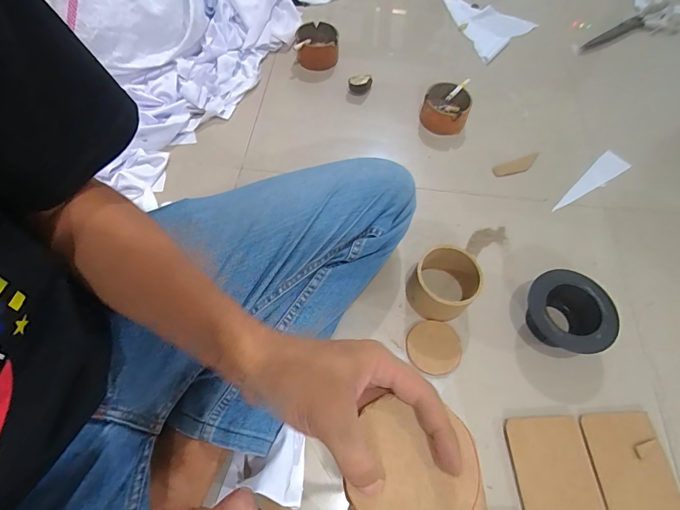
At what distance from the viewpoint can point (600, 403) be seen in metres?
0.469

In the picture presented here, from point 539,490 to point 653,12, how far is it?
3.733 feet

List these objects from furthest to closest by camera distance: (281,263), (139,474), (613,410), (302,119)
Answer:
1. (302,119)
2. (613,410)
3. (281,263)
4. (139,474)

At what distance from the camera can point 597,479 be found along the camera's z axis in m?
0.428

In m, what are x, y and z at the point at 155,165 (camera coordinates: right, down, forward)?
(-0.305, -0.147, 0.622)

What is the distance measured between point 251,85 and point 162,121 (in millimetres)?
179

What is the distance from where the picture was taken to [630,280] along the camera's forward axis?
565 mm

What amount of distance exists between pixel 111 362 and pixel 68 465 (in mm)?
81

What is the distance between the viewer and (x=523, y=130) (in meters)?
0.686

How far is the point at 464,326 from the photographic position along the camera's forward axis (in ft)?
1.674

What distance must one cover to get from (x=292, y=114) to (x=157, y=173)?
0.879 ft

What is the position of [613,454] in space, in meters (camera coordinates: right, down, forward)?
(0.319, 0.233, 0.439)

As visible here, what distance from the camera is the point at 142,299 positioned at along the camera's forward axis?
281 millimetres

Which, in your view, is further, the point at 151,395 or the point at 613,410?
the point at 613,410

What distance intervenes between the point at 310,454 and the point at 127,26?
0.736 m

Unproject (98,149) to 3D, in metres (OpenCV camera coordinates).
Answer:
(-0.191, -0.084, 0.299)

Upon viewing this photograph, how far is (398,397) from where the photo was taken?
257 mm

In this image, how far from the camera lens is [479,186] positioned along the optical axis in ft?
2.067

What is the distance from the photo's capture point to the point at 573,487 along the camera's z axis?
423mm

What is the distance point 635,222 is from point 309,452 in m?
0.613

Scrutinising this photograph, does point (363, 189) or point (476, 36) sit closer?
point (363, 189)

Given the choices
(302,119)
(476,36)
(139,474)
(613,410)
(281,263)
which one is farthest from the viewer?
(476,36)

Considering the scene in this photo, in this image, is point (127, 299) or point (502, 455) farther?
point (502, 455)
